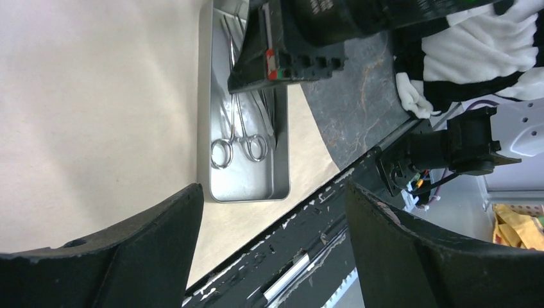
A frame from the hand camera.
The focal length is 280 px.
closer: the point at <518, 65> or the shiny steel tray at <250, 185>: The shiny steel tray at <250, 185>.
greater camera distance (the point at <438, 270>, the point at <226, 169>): The point at <226, 169>.
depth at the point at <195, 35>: 269 millimetres.
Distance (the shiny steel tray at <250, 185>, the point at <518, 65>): 451 millimetres.
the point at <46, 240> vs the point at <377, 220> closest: The point at <377, 220>.
